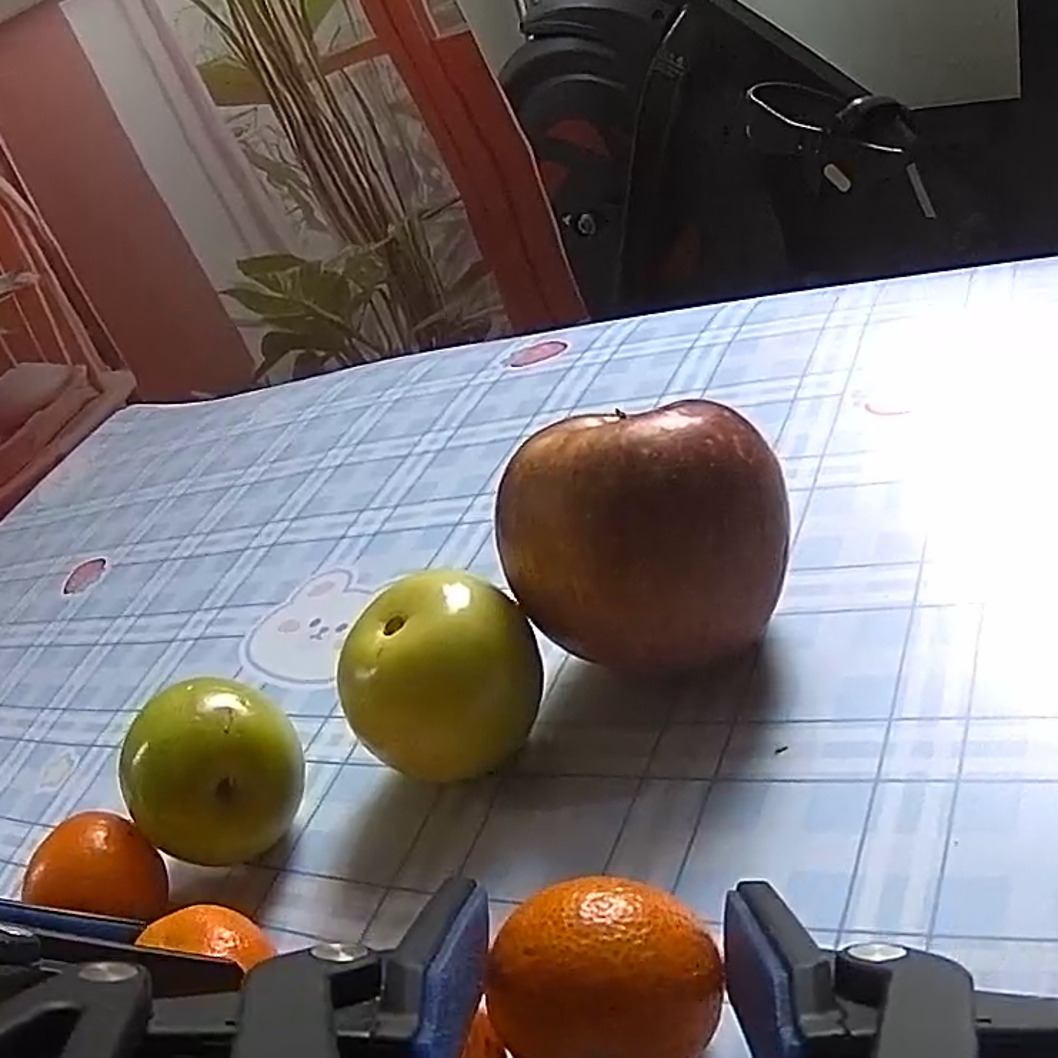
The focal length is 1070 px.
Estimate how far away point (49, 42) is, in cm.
76.6
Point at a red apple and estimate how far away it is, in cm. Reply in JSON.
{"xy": [646, 531], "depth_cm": 21.3}
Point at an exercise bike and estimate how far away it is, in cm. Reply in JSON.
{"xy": [710, 157], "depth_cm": 105.2}
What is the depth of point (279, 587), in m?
0.363
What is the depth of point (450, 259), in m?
1.098
